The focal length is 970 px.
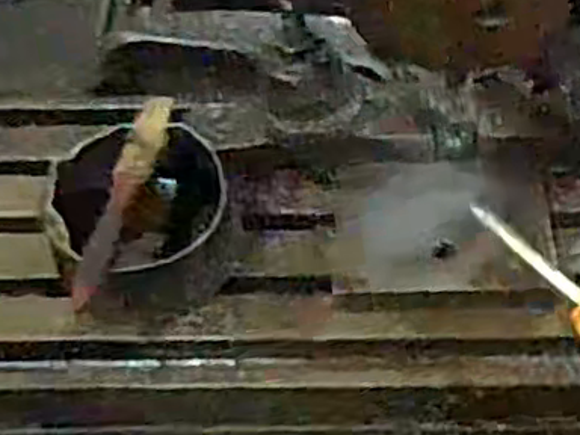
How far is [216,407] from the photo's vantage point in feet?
2.349

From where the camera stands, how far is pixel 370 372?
55.3 centimetres

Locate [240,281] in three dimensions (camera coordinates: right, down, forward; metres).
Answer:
(-0.027, 0.037, 0.597)

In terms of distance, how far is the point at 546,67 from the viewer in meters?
0.596

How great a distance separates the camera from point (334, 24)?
59.3cm

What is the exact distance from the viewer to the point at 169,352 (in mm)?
573

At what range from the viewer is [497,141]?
2.000ft

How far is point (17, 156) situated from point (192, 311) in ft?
0.854

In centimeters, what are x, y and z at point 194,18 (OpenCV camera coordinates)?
(-7.2, -15.5, 76.4)

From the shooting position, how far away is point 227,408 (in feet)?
2.358

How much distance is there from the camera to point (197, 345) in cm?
57.5

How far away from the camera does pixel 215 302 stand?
1.930ft

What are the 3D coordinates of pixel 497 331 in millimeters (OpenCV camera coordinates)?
(124, 67, 570)
